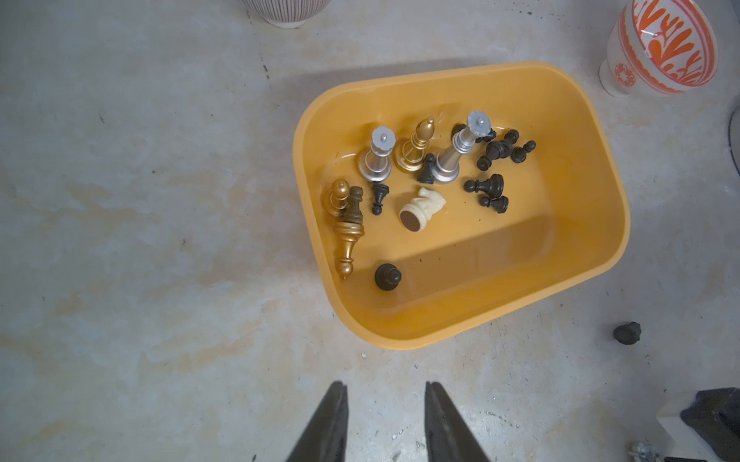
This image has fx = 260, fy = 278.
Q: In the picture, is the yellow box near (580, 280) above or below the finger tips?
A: above
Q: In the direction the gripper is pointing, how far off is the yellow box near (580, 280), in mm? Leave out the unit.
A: 91
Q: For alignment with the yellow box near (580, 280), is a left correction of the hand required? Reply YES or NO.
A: NO
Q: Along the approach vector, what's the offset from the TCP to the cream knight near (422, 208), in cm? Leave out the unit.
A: 14.2
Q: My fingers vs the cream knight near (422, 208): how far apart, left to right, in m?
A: 0.038 right
